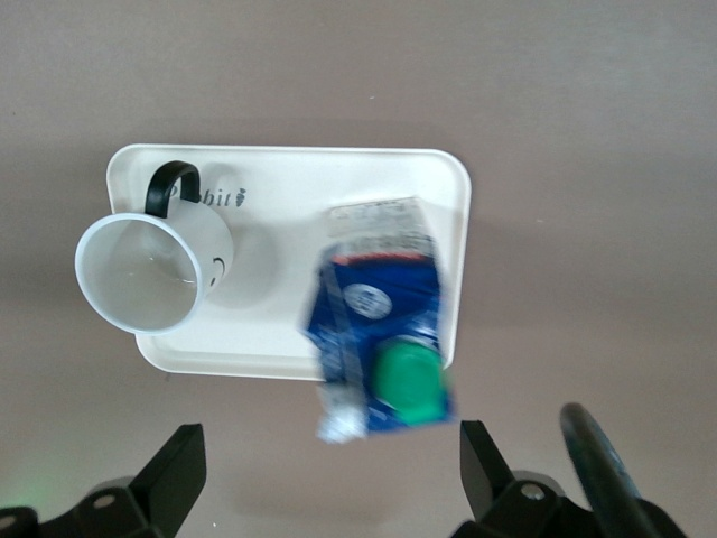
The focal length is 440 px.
Depth aside, aligning with the milk at (378, 332) needs a move of 2.0 cm right and 1.9 cm up.
The forward offset of the milk at (378, 332) from the gripper's fingertips along the gripper's axis is 6.8 cm.
